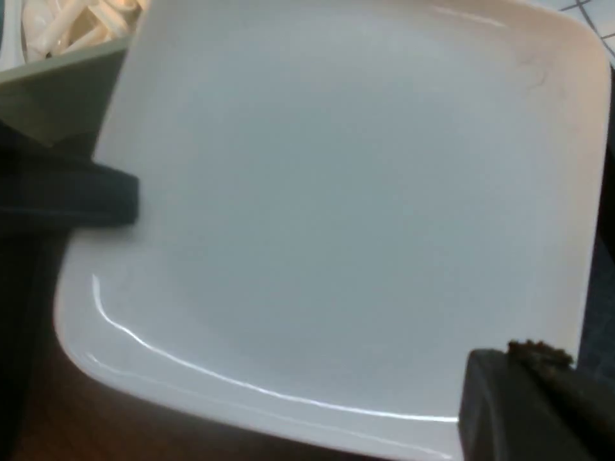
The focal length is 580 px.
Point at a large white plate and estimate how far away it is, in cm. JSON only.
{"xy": [358, 138], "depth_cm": 29.1}
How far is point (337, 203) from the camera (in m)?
0.286
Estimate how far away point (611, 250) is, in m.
0.320
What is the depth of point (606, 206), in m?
0.328
